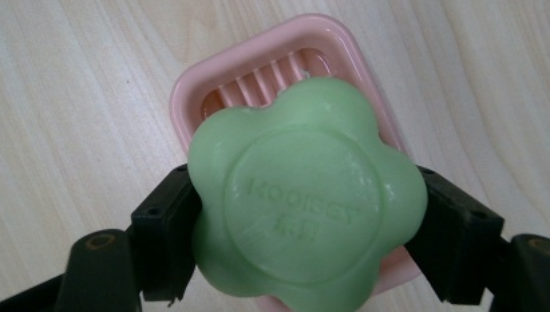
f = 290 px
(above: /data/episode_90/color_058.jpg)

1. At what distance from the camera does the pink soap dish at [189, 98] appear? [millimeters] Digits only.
123
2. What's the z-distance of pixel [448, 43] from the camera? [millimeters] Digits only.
150
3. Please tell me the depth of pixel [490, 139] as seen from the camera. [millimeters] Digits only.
151
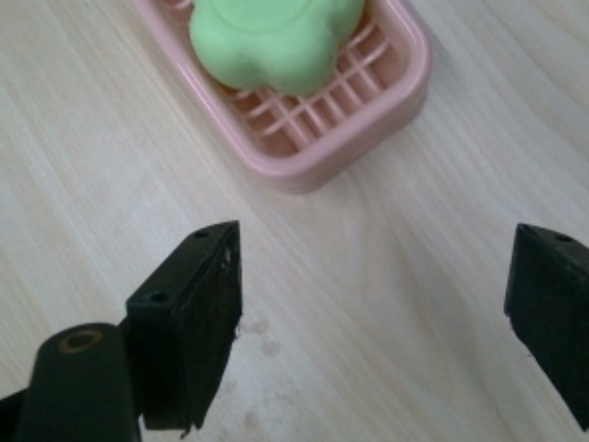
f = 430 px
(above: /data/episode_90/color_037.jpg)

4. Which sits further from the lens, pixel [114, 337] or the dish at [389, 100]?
dish at [389, 100]
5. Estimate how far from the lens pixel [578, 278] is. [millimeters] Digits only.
71
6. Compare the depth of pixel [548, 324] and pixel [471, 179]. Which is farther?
pixel [471, 179]
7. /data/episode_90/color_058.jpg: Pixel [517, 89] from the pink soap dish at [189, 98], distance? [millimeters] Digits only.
163
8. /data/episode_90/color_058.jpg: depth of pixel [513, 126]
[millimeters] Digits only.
151
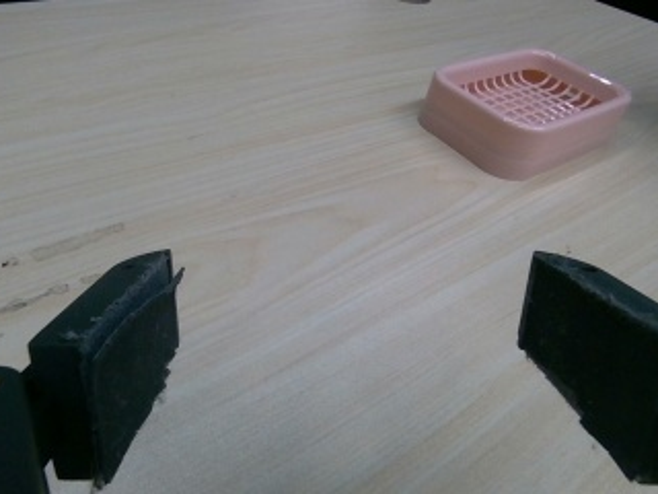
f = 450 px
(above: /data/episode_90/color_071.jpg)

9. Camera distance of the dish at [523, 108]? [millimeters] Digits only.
306
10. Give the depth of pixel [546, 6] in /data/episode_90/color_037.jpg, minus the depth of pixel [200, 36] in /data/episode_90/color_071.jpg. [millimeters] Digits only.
-184
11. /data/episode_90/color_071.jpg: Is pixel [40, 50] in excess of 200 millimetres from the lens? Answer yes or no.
Yes.
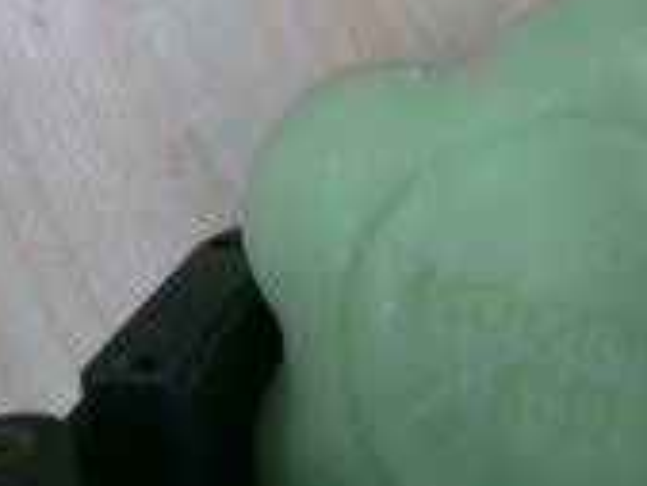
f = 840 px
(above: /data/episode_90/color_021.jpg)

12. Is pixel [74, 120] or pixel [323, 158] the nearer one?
pixel [323, 158]
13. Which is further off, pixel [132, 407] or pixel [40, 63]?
pixel [40, 63]
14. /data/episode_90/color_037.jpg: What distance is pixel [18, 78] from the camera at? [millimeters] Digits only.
220
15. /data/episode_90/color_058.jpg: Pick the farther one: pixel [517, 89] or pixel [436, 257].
pixel [517, 89]
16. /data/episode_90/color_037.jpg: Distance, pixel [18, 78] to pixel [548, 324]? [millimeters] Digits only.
247
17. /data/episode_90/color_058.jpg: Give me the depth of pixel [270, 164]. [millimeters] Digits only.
69
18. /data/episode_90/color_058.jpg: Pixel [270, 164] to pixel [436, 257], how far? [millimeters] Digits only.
50
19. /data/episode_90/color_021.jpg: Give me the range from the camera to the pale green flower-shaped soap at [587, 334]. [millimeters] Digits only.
64
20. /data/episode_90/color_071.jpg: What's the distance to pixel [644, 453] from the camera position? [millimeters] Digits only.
71
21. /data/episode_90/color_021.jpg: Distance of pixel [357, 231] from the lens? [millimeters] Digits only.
70
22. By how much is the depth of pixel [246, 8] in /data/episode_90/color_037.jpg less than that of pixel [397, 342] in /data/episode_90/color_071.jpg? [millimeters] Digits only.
38
